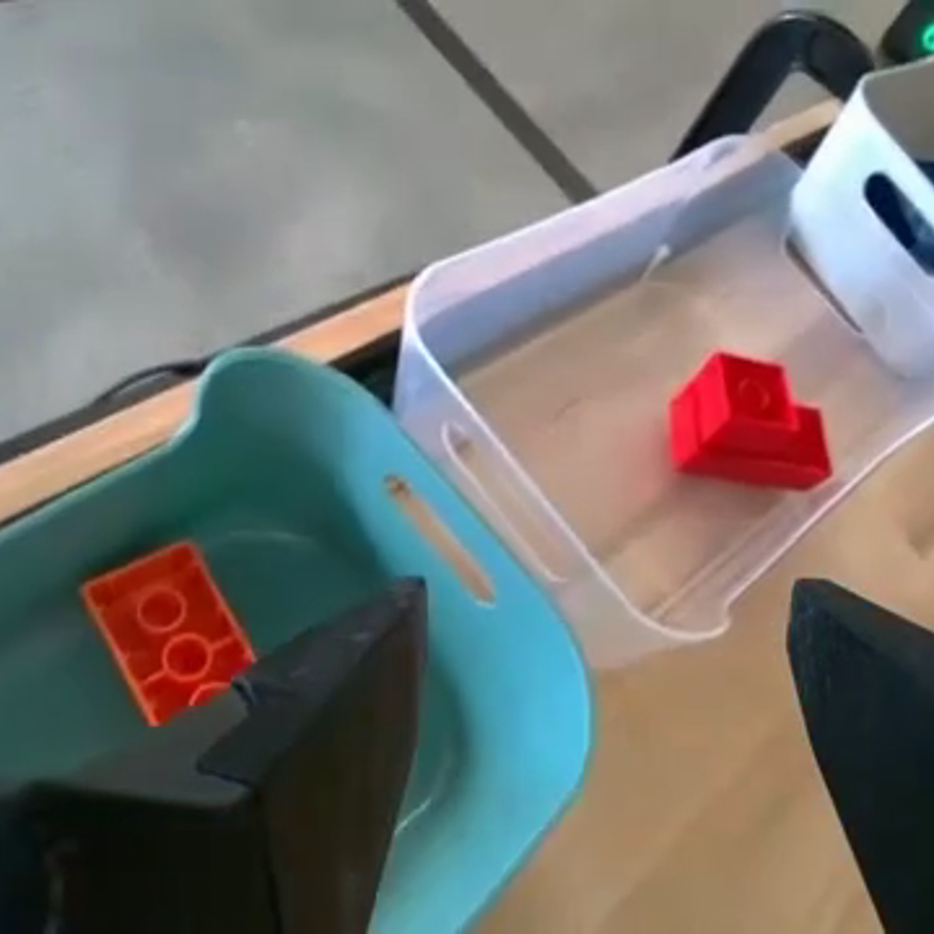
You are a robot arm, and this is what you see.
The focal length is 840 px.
In a top-bottom mirrored copy of this photo, which side shows the red block seen at (x=753, y=424), right or left? Right
If x were measured rightward from the left edge, which of the red block seen at (x=753, y=424) and the image centre would have the higher x, the centre or the object? The object
